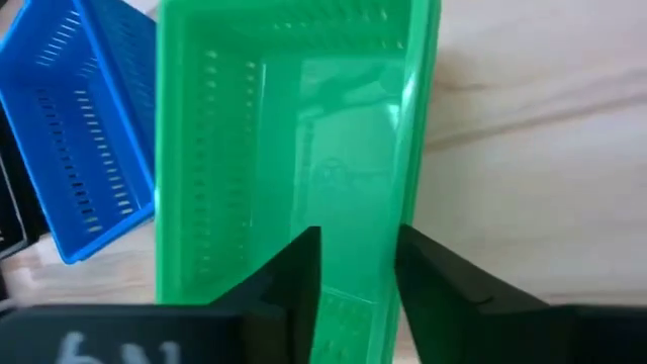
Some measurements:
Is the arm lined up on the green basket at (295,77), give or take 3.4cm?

nope

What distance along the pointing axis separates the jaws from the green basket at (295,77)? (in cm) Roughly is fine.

8cm

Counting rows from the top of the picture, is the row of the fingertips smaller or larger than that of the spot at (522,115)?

larger

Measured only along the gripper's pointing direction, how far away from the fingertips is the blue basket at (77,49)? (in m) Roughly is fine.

0.16m

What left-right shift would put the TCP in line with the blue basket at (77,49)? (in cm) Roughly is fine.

19cm left

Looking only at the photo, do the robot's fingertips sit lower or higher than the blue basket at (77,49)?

lower

